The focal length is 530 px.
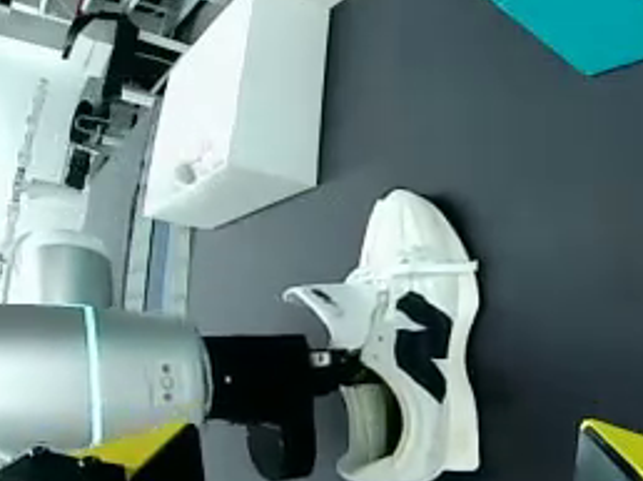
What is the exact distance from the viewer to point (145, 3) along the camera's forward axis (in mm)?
4835

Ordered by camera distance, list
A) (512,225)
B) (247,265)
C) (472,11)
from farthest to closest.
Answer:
(247,265), (472,11), (512,225)

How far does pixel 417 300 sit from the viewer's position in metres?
0.45

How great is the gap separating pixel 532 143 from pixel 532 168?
24mm

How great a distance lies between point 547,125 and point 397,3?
32.2 centimetres

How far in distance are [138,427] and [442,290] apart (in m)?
0.28

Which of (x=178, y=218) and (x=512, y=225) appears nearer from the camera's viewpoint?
(x=512, y=225)

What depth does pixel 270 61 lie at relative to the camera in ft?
2.31

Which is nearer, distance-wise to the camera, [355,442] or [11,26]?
[355,442]

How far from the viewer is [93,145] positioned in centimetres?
355.2

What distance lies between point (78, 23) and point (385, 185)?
403.2cm

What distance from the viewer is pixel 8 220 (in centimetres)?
350.3

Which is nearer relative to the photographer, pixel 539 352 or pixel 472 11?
pixel 539 352

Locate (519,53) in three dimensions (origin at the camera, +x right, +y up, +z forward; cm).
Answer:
(19.2, 18.7, 46.9)

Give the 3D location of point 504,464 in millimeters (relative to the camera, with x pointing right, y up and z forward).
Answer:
(157, -200, 412)

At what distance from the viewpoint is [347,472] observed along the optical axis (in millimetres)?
422

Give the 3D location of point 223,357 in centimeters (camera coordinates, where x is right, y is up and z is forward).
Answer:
(-7.0, -8.1, 35.5)

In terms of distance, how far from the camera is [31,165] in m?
4.21

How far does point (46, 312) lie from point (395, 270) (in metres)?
0.29

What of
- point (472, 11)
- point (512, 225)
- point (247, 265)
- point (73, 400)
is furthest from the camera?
point (247, 265)

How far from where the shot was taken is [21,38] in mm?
4251

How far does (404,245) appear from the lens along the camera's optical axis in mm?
475

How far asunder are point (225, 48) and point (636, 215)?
0.73 m
